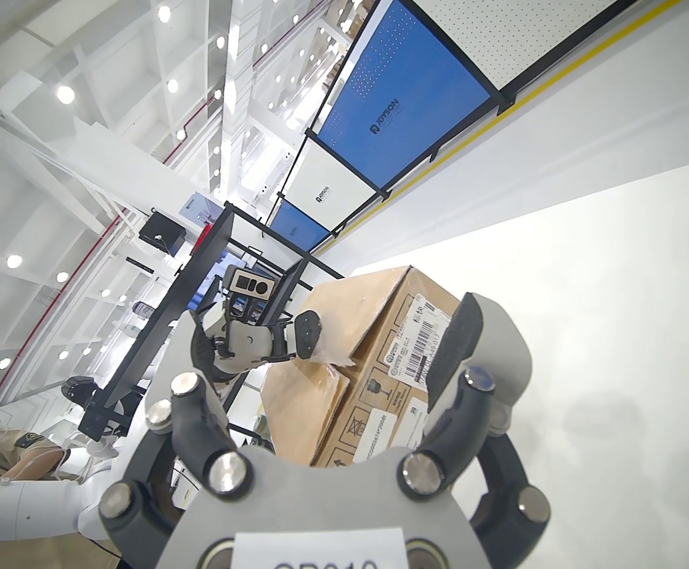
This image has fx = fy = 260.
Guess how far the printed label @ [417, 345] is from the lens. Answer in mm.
256
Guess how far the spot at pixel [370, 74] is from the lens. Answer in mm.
2048
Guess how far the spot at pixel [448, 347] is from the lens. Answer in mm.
90
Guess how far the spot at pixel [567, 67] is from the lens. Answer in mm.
1478
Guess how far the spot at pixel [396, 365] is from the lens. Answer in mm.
247
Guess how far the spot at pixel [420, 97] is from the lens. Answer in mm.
2063
